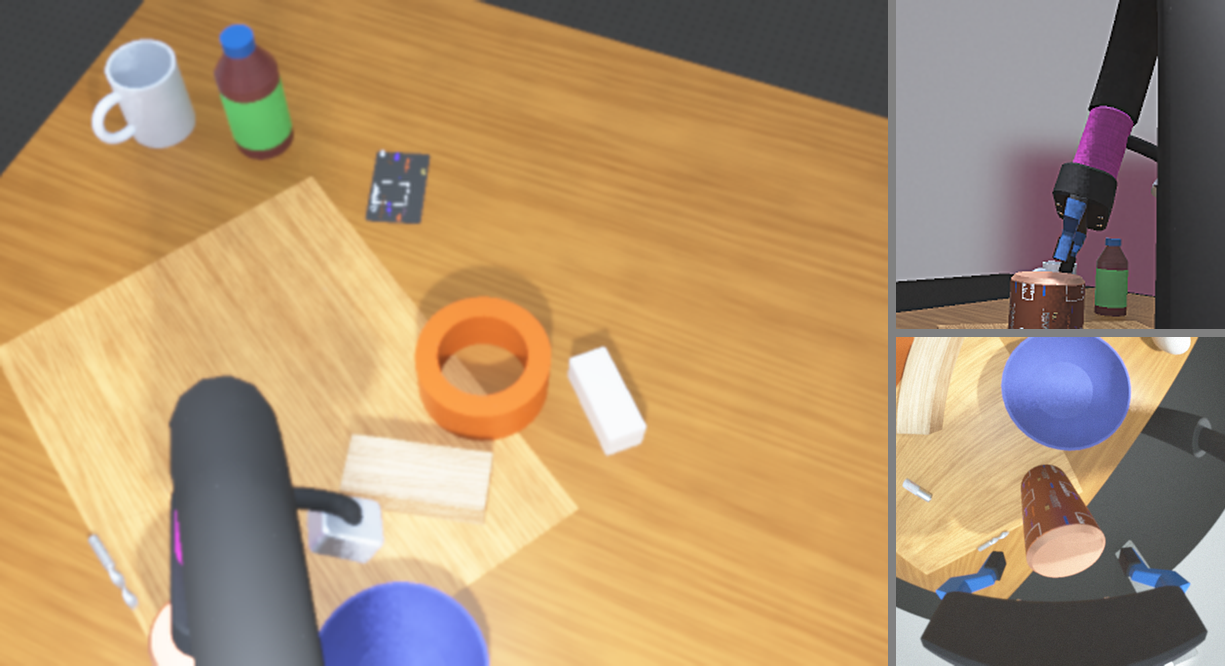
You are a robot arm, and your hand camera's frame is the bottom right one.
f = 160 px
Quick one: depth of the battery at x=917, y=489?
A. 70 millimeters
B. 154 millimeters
B. 154 millimeters
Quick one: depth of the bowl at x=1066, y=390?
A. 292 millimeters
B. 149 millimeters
B. 149 millimeters
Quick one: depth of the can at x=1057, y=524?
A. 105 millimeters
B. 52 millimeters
A. 105 millimeters
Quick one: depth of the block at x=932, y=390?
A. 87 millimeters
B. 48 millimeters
A. 87 millimeters
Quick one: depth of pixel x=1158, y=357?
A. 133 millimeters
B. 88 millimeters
A. 133 millimeters
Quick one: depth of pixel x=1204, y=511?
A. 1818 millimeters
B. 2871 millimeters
A. 1818 millimeters
